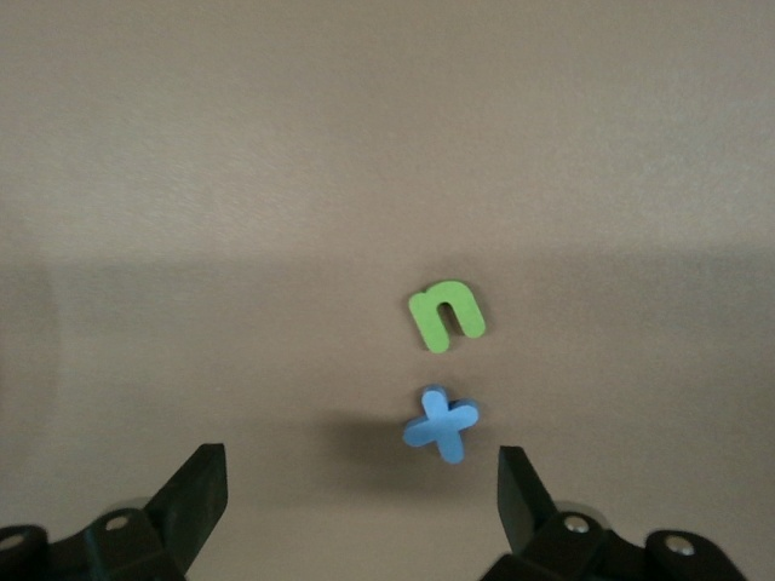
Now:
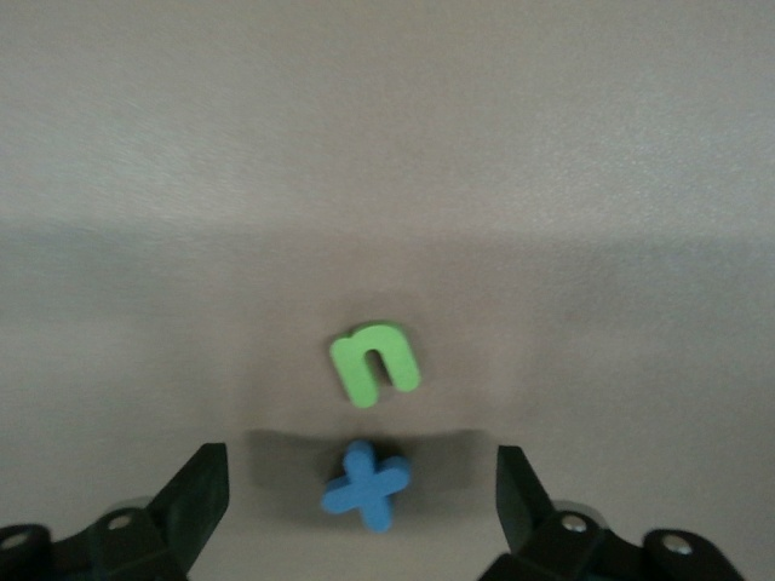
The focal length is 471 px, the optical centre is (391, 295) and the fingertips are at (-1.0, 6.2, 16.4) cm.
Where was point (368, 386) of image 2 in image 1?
[442, 334]
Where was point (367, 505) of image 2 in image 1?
[443, 439]
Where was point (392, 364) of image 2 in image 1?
[461, 314]
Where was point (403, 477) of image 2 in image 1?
[473, 414]
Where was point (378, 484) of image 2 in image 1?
[452, 420]
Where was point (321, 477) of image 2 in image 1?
[403, 416]
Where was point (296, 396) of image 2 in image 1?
[379, 346]
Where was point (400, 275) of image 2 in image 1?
[465, 240]
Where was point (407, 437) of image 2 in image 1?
[476, 380]
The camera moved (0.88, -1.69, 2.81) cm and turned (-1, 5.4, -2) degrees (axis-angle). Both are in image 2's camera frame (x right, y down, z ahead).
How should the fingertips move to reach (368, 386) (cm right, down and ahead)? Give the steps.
Same point in image 1: (442, 334)
Lens distortion: small
Without the rotation = (442, 334) rotated by (1, -5.4, 2) degrees = (396, 327)
Parallax in y = 327 − 386 = -59 px
Pixels from centre = 327 − 295 = 32 px
Depth = (focal length × move down − pixels from centre × move ahead) / parallax = (471 × (-1.69) − 32 × 2.81) / (-59) = (-795.99 − 89.92) / (-59) = -885.91 / (-59) = 15.0 cm
Right of the camera = (x − centre x) × depth / focal length = (368 − 391) × 15.0 / 471 = -0.7 cm
Down from the camera = (y − centre y) × depth / focal length = (386 − 295) × 15.0 / 471 = 2.9 cm
Offset = (right, down, depth) − fingertips = (-0.7, 2.9, 15.0) − (-1.0, 6.2, 16.4) = (0.3, -3.3, -1.4) cm
Between the fingers? no
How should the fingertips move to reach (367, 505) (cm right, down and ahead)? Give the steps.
Same point in image 1: (443, 439)
Lens distortion: small
Without the rotation = (443, 439) rotated by (1, -5.4, 2) degrees = (393, 430)
Parallax in y = 430 − 505 = -75 px
Pixels from centre = 430 − 295 = 135 px
Depth = (focal length × move down − pixels from centre × move ahead) / parallax = (471 × (-1.69) − 135 × 2.81) / (-75) = (-795.99 − 379.35) / (-75) = -1175.34 / (-75) = 15.7 cm
Right of the camera = (x − centre x) × depth / focal length = (367 − 391) × 15.7 / 471 = -0.8 cm
Down from the camera = (y − centre y) × depth / focal length = (505 − 295) × 15.7 / 471 = 7.0 cm
Offset = (right, down, depth) − fingertips = (-0.8, 7.0, 15.7) − (-1.0, 6.2, 16.4) = (0.2, 0.8, -0.7) cm
Between the fingers? yes
